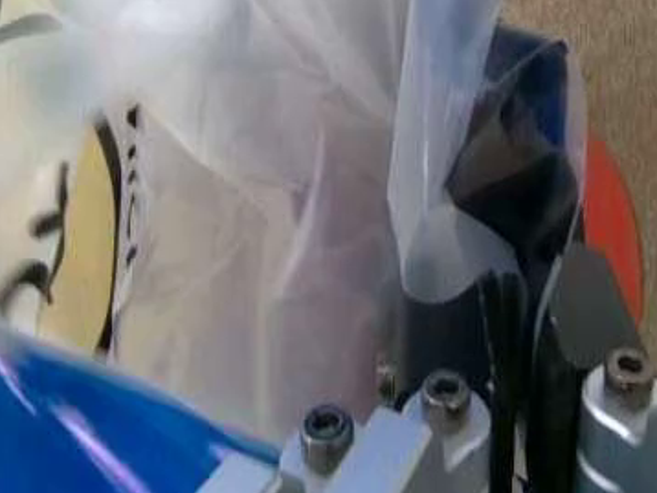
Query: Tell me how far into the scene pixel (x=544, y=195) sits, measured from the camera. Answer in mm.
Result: The depth is 118 millimetres.
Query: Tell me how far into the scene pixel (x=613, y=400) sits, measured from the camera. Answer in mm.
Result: The depth is 86 millimetres.
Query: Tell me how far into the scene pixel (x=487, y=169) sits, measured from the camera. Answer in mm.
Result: The depth is 122 millimetres.
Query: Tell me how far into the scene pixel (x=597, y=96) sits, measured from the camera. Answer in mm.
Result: The depth is 431 millimetres.
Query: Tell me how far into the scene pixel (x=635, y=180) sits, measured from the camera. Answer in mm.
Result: The depth is 402 millimetres.
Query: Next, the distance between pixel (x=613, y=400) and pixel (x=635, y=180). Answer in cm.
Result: About 36.7 centimetres apart.
